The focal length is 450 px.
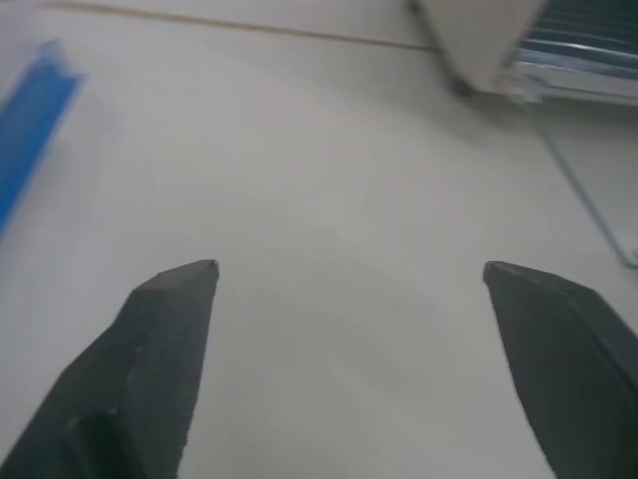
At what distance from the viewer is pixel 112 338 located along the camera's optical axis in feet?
0.22

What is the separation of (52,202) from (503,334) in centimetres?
14.9

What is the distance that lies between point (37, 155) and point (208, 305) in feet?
0.38

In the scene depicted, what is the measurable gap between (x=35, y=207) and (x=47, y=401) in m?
0.12

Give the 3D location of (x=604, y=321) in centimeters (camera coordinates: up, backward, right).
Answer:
(-1.3, -6.8, 4.4)

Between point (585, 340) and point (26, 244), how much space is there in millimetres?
158

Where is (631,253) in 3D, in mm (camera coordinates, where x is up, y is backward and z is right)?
(-7, -203, 146)

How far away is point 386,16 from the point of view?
11.24 inches

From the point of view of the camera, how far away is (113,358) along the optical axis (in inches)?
2.44

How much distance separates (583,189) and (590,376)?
0.621ft

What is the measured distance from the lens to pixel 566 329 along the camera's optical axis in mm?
70

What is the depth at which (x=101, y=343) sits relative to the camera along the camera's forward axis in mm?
66

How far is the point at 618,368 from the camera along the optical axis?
0.06 metres

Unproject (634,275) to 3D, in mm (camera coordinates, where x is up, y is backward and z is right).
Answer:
(-16, -196, 141)

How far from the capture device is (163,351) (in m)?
0.07

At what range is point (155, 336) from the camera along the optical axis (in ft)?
0.22

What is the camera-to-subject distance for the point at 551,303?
75 millimetres
